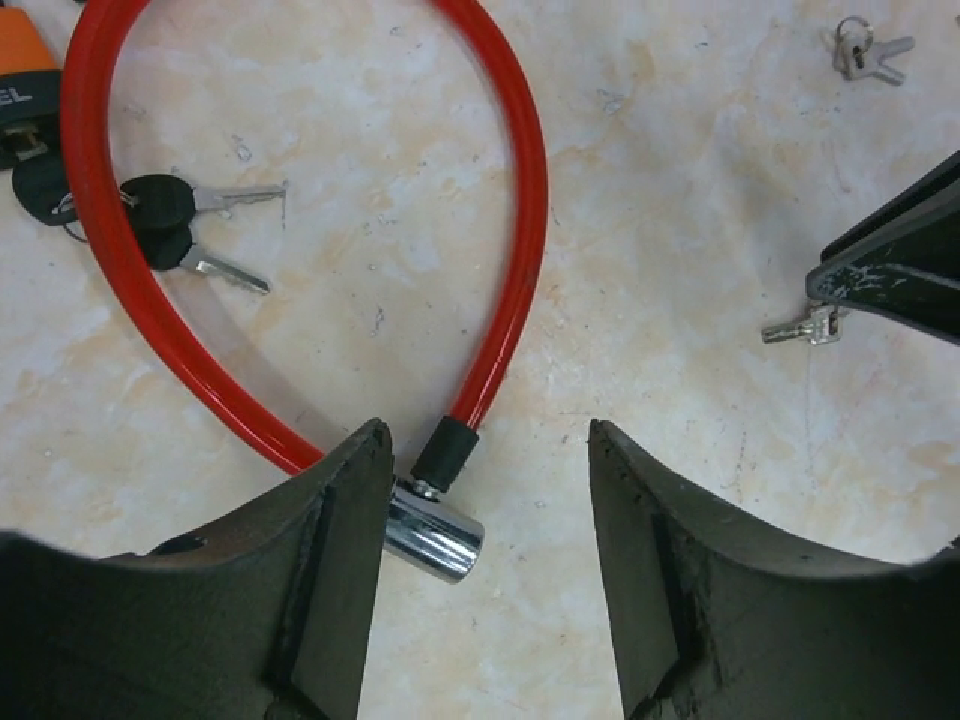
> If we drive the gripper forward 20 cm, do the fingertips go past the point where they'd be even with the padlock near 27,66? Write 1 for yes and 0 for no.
1
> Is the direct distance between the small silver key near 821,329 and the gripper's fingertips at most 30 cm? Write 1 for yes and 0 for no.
1
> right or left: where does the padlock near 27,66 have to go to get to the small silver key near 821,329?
Right.
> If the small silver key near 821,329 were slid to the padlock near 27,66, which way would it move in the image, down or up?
Up.
